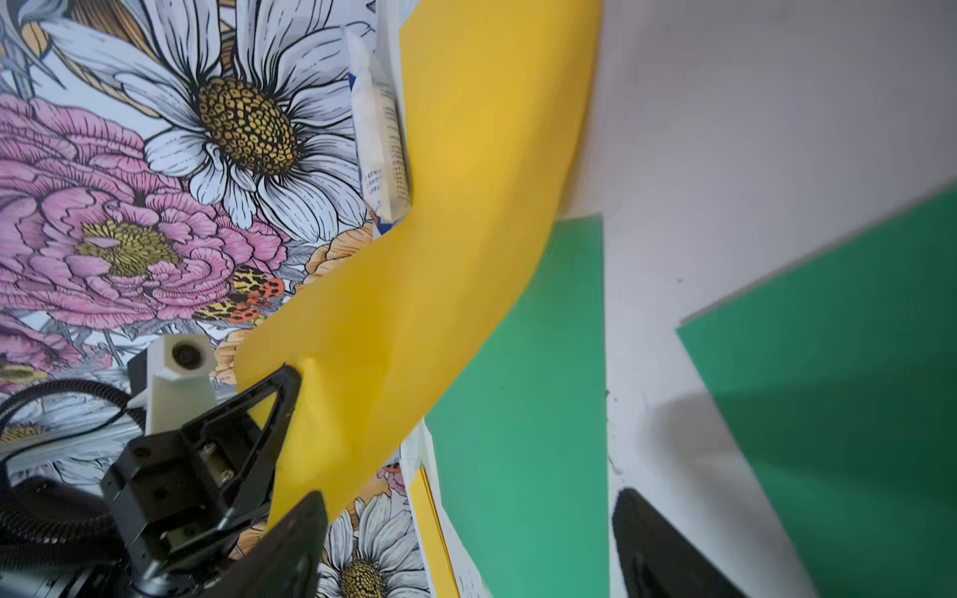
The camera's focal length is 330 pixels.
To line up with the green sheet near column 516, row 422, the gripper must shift right.
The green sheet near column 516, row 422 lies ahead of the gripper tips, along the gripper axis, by 9 cm.
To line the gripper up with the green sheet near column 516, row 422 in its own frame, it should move 3 cm right and 5 cm down.
